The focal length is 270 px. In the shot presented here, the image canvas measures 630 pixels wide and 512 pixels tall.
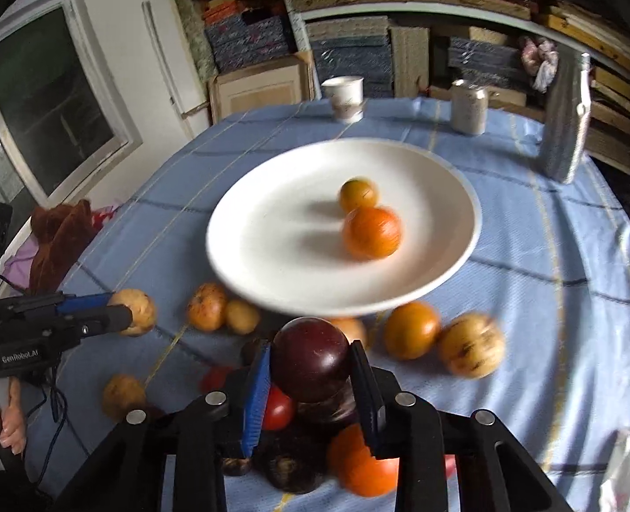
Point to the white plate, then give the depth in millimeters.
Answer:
[266, 243], 260 millimeters

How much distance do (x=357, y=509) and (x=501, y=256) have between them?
235 mm

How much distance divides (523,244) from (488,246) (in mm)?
44

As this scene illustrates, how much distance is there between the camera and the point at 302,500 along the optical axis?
115 millimetres

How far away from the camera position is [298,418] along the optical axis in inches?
5.65

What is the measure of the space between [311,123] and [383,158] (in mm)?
259

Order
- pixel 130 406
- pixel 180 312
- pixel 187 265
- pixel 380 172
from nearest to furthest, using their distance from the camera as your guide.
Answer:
1. pixel 130 406
2. pixel 180 312
3. pixel 187 265
4. pixel 380 172

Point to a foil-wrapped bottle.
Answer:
(566, 124)

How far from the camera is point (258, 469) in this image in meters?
0.132

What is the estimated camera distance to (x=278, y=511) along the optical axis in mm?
111

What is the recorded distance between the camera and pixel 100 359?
0.700 feet

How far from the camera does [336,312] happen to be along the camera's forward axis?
0.528 feet

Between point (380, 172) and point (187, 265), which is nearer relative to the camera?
point (187, 265)

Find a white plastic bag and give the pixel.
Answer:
(619,477)

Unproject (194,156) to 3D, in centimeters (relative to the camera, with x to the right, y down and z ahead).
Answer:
(-24.9, -21.3, 50.3)

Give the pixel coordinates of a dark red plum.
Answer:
(310,365)

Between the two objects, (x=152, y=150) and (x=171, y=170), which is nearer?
(x=171, y=170)

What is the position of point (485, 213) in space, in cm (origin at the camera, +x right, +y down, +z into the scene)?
(18.3, -5.0, 24.9)

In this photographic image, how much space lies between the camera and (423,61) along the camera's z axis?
0.944 m

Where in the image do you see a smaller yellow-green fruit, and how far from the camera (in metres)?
(357,194), 0.240 metres

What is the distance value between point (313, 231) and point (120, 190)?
127.8 cm

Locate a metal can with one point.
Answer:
(469,107)

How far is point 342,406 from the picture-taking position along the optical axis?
139 millimetres
